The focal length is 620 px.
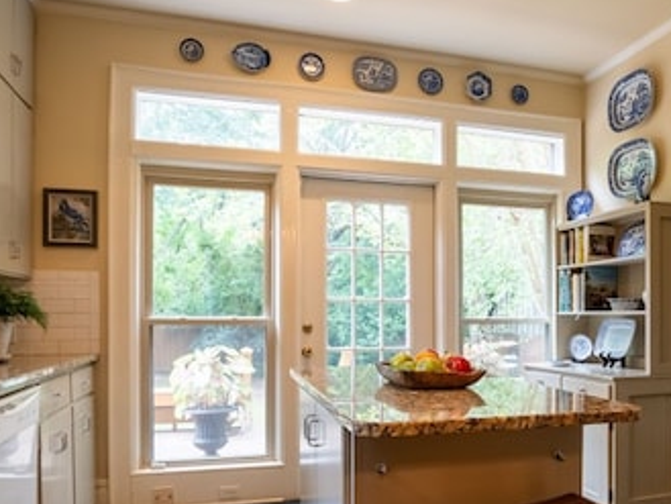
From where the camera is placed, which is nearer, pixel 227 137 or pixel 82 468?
pixel 82 468

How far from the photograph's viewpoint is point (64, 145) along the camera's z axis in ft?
12.5

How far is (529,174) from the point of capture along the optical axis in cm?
417

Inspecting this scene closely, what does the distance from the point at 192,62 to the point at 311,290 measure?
4.85 ft

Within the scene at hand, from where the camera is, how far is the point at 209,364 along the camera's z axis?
3864 mm

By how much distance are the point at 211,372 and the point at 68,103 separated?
5.51ft

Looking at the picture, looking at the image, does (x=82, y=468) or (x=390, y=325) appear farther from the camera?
(x=390, y=325)

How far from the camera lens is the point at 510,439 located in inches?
57.6

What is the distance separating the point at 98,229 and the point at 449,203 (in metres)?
2.07

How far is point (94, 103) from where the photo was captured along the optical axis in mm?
3853

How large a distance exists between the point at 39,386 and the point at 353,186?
85.1 inches

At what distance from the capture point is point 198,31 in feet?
13.0

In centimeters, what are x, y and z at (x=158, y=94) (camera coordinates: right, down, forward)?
(-98, -88, 394)

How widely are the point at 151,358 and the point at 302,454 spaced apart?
1.86m

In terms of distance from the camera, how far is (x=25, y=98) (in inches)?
143

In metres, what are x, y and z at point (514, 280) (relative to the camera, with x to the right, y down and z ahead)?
(1.27, 0.20, 4.21)

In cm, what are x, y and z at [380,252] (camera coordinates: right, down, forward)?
(31, 1, 406)

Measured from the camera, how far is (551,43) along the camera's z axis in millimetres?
3834

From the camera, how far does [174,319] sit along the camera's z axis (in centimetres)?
385

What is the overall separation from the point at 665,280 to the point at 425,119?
72.7 inches
